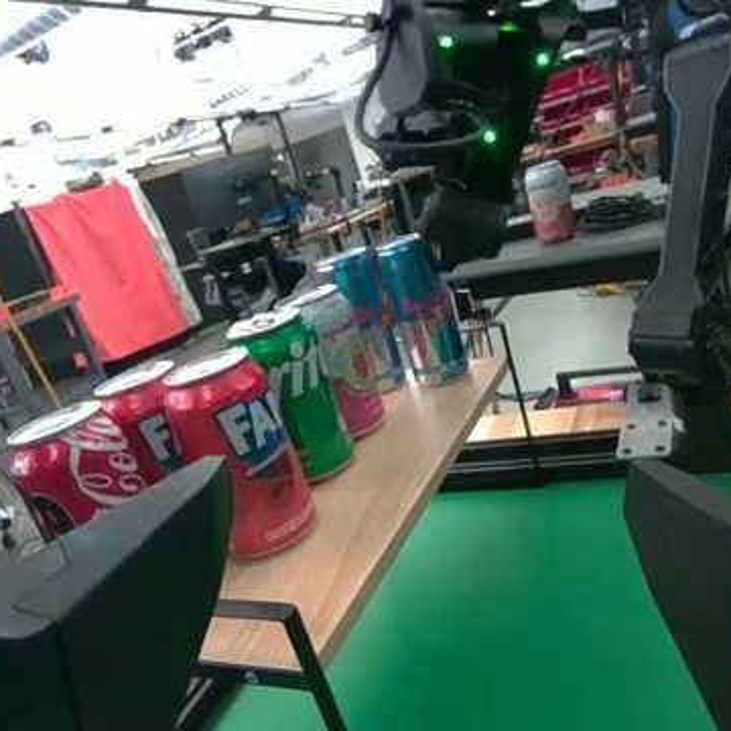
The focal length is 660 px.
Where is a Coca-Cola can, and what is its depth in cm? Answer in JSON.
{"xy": [78, 474], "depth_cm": 35.6}
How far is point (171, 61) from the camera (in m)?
4.899
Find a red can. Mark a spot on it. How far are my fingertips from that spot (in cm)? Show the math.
Where the fingertips would meet: pixel (432, 486), depth ≈ 11.0 cm
Red can: pixel (224, 407), depth ≈ 37.8 cm
Ahead = object depth − fingertip depth = 37.8 − 11.0 = 26.8 cm
Right of the fingertips ≈ -9.5 cm
Down from the fingertips ≈ 0.1 cm
Distance = √(ahead² + right² + down²) = √(26.8² + (-9.5)² + 0.1²) = 28.4 cm
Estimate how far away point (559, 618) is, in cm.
49.3
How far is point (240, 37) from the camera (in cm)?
490.2
